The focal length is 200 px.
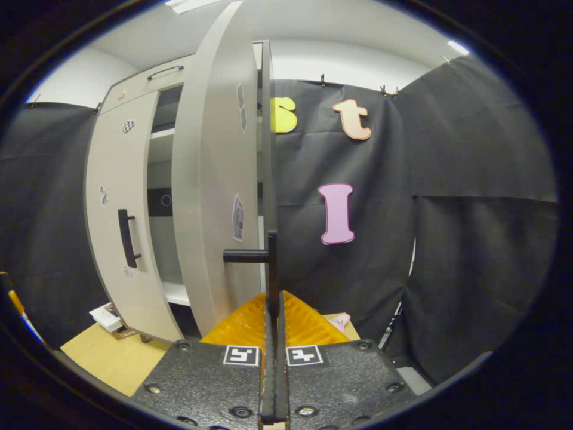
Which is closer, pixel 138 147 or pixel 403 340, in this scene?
pixel 138 147

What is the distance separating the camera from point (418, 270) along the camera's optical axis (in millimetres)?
817

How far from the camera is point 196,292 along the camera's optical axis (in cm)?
9.3

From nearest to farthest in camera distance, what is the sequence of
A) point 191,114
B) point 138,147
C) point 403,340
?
point 191,114 → point 138,147 → point 403,340

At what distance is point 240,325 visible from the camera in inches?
3.41

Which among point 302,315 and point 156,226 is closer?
point 302,315

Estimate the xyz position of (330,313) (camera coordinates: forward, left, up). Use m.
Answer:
(0.938, -0.264, -0.629)

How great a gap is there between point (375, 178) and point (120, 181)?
1.02m

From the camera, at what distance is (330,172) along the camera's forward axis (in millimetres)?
872

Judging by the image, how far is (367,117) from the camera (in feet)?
2.81

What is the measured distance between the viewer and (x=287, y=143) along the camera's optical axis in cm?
84.2

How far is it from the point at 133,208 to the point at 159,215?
1.183 ft

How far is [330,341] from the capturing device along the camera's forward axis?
71 mm

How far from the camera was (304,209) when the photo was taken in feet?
2.86

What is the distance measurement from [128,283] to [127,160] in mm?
361

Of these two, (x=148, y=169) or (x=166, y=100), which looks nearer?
(x=166, y=100)

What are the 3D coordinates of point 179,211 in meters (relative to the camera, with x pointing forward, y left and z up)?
(0.088, 0.055, 0.003)

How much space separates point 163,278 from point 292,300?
2.129 feet

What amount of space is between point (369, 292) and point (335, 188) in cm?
68.2

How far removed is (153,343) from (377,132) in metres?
1.52

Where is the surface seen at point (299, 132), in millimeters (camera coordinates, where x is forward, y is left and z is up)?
(850, -71, 451)

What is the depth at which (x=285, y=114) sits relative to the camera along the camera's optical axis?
0.83m

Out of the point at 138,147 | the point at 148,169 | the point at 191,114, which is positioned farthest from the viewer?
the point at 148,169
